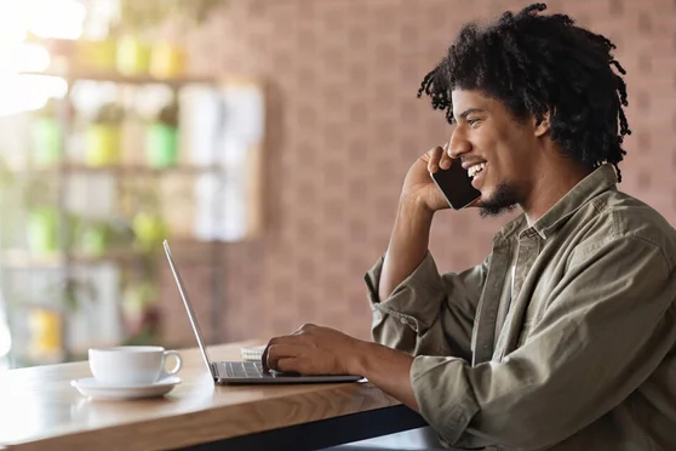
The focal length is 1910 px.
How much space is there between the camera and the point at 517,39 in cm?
312

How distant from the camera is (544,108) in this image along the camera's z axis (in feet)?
10.1

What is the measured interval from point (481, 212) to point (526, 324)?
41 cm

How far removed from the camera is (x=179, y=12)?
8.25 meters

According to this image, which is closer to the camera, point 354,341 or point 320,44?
point 354,341

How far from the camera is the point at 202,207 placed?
8.39 meters

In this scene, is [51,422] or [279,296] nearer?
[51,422]

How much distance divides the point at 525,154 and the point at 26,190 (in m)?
4.77

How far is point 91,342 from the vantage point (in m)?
7.79

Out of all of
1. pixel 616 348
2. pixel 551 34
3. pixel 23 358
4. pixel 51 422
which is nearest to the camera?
pixel 51 422

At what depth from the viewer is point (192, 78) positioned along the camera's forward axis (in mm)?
8067

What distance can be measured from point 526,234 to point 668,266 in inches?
17.1

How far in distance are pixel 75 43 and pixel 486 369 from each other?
5463 mm

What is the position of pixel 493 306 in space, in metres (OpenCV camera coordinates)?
(0.27, 0.14, 3.29)

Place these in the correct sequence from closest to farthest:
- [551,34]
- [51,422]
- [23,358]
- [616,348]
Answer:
[51,422] → [616,348] → [551,34] → [23,358]

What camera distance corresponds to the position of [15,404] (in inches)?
96.7

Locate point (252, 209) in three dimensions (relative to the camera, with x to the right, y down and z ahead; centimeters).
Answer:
(-38, -7, 850)

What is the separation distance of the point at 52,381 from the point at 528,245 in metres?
0.80

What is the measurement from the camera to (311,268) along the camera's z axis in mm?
8347

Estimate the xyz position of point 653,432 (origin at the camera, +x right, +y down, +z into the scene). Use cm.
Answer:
(46, 30, 276)

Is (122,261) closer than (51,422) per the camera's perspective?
No

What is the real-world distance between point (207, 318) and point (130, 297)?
0.84 meters

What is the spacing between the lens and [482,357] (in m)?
3.23
